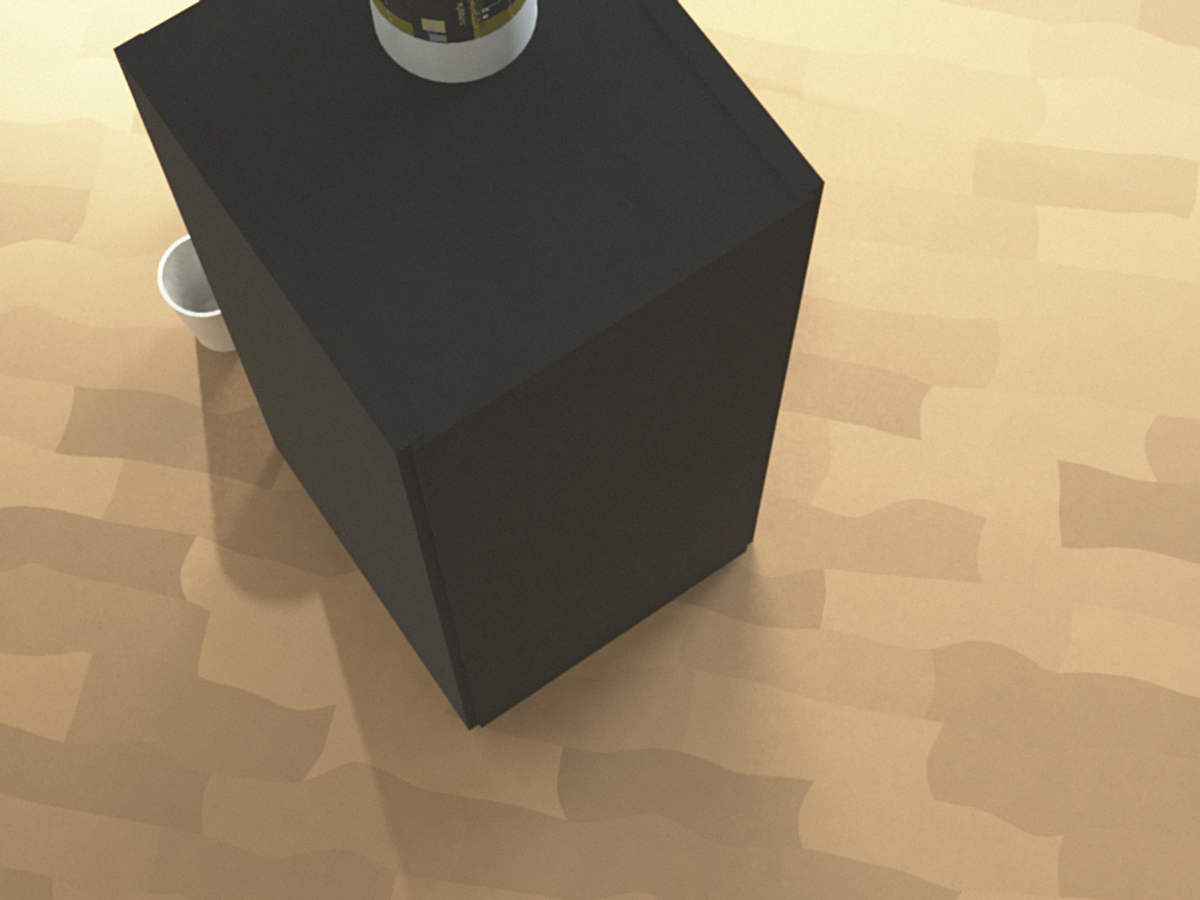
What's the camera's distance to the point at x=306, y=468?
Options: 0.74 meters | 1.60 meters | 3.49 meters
1.60 meters
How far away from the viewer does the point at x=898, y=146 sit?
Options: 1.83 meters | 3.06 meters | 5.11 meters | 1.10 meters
1.83 meters
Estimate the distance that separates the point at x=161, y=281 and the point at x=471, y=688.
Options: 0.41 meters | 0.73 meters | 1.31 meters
0.41 meters
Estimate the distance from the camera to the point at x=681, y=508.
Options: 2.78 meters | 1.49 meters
1.49 meters
